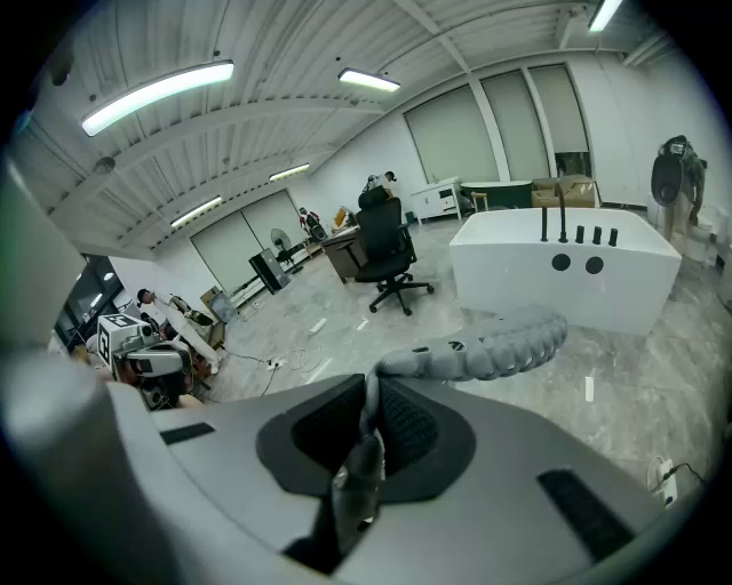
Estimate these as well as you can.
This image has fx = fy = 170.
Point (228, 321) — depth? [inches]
151.3
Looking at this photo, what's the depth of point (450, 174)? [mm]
3104
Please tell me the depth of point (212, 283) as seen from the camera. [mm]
3965
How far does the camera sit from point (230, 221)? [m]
4.117
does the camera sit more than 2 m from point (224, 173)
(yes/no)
Yes.
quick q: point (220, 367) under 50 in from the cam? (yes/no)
No.
